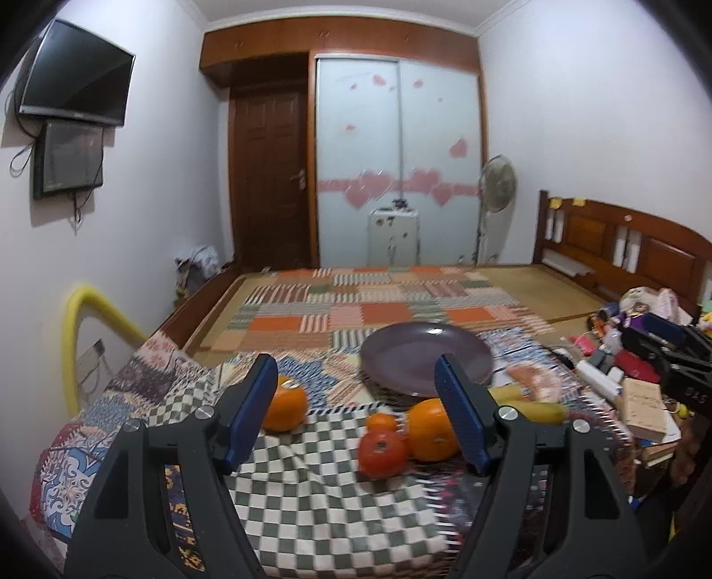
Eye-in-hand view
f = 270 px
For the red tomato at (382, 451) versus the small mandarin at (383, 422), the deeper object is the small mandarin.
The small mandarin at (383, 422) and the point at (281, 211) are 2.69 meters apart.
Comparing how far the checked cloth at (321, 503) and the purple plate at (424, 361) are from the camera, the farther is the purple plate.
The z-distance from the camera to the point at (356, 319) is 0.94 meters.
